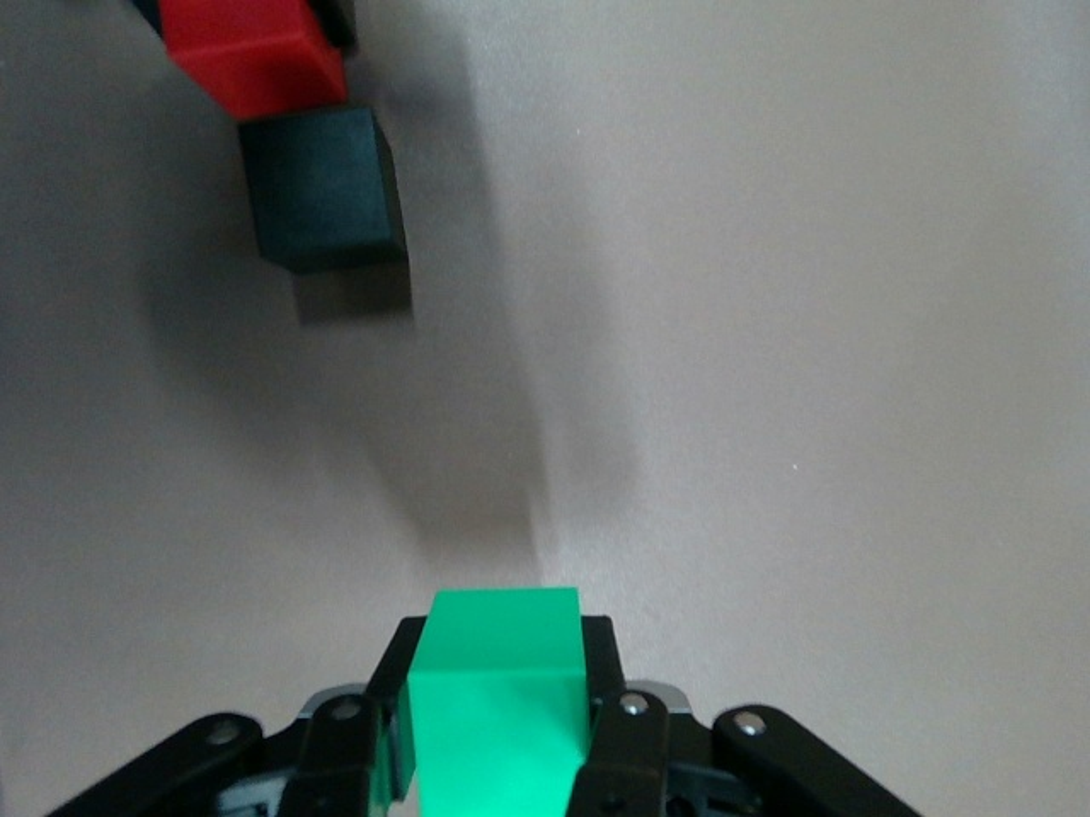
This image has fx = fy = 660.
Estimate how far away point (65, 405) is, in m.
0.203
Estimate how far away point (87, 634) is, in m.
0.207
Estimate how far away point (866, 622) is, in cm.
22.9
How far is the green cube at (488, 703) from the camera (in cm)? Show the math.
True size: about 3.4 cm
Opposite edges: (409, 705), (588, 701)
Apparent size = sqrt((588 - 409)^2 + (705 - 701)^2) = 179 px
Depth = focal length * true size / apparent size = 660 * 3.4 / 179 = 12.5 cm
